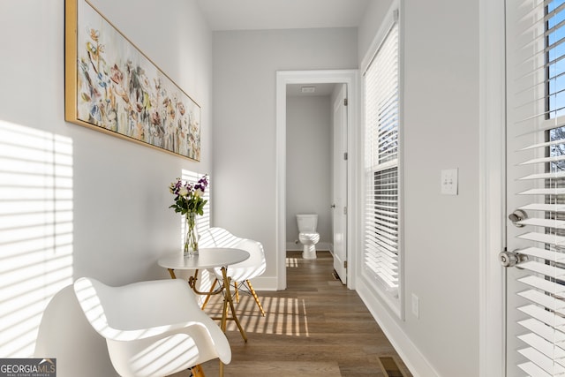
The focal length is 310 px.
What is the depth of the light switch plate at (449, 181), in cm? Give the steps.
Endpoints: (449, 168), (449, 195)
Actual size ≈ 12.4 cm
Size in the image = 195 - 168 = 27 px
Distance = focal length * actual size / size in the image = 310 * 12.4 / 27 = 142.4 cm
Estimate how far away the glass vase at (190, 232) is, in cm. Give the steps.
Endpoints: (190, 212), (190, 257)
Actual size ≈ 30.7 cm
Size in the image = 257 - 212 = 45 px
Distance = focal length * actual size / size in the image = 310 * 30.7 / 45 = 211.5 cm
